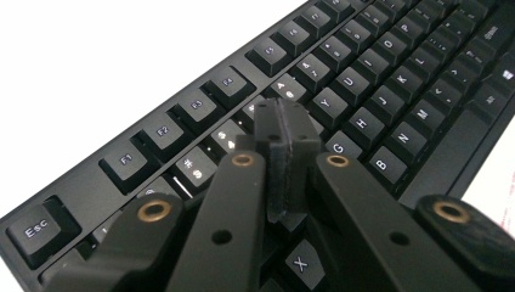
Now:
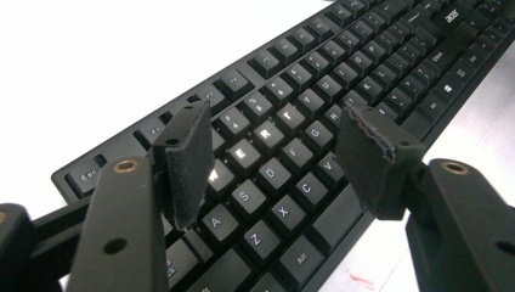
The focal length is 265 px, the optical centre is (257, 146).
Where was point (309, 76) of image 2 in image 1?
[326, 69]
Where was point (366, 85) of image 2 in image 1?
[400, 78]
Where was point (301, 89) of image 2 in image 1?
[317, 88]
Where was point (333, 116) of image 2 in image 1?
[360, 123]
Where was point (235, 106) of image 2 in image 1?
[230, 117]
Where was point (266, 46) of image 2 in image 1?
[269, 33]
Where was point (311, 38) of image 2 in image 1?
[326, 18]
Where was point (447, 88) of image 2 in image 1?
[507, 74]
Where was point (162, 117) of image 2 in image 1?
[135, 138]
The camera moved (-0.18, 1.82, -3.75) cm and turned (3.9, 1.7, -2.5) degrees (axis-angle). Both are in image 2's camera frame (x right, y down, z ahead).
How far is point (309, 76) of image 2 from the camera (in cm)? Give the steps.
Same point in image 1: (326, 69)
Lens distortion: small
Without the rotation = (326, 69) rotated by (-3.9, -1.7, 2.5) degrees = (319, 92)
Shift in y = 92 - 76 = 16 px
Pixels from centre = 92 - 146 = -54 px
Depth = (focal length × move down - pixels from centre × move ahead) / shift = (265 × 1.82 - (-54) × (-3.75)) / 16 = (482.3 - 202.5) / 16 = 279.8 / 16 = 17.5 cm
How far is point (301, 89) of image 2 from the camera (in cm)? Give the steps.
Same point in image 1: (317, 88)
Lens distortion: small
Without the rotation = (317, 88) rotated by (-3.9, -1.7, 2.5) degrees = (310, 109)
Shift in y = 109 - 89 = 20 px
Pixels from centre = 109 - 146 = -37 px
Depth = (focal length × move down - pixels from centre × move ahead) / shift = (265 × 1.82 - (-37) × (-3.75)) / 20 = (482.3 - 138.75) / 20 = 343.55 / 20 = 17.2 cm
